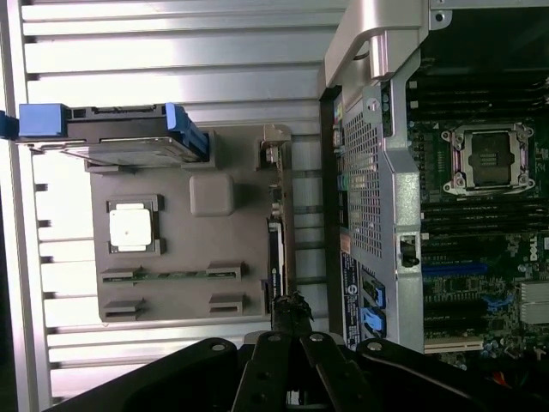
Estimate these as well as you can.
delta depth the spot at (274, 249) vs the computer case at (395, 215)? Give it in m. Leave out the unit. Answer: 0.087
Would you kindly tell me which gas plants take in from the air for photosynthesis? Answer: Plants take in carbon dioxide for photosynthesis.
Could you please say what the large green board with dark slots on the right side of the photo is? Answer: It is a computer motherboard.
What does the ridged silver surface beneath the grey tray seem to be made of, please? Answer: Metal, possibly aluminium.
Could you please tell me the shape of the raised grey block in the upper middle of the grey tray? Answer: It is a square with rounded corners.
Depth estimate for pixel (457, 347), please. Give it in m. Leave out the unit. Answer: 0.357
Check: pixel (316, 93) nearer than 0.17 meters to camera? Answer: No.
